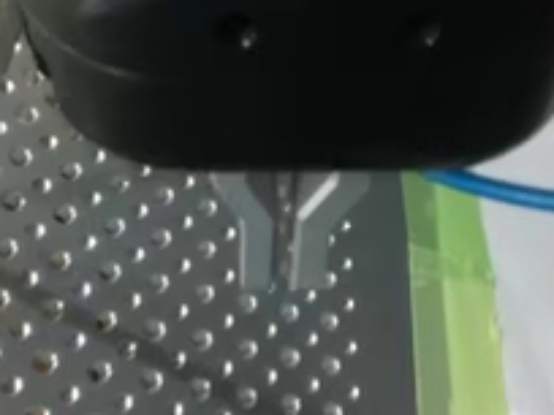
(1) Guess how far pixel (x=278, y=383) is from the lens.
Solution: I'd estimate 12.9 in.
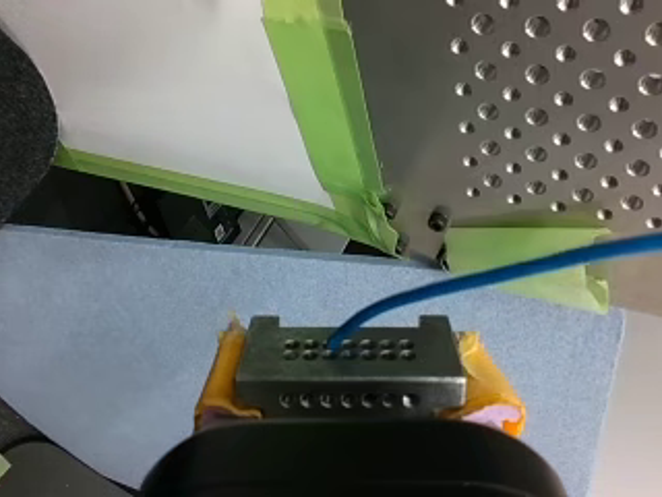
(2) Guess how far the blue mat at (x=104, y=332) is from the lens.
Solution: I'd estimate 20.8 in.
